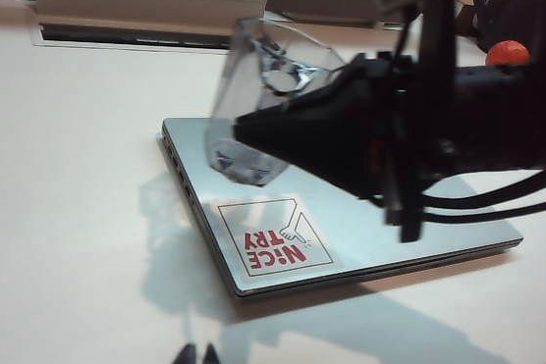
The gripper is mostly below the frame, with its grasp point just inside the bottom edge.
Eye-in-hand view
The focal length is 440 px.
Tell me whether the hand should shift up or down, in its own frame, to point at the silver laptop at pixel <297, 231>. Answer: down
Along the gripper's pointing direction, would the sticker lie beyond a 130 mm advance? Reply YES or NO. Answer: YES.
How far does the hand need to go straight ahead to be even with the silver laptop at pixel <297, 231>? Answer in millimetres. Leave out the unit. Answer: 249
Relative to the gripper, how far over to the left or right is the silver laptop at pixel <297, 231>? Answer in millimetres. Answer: right by 53
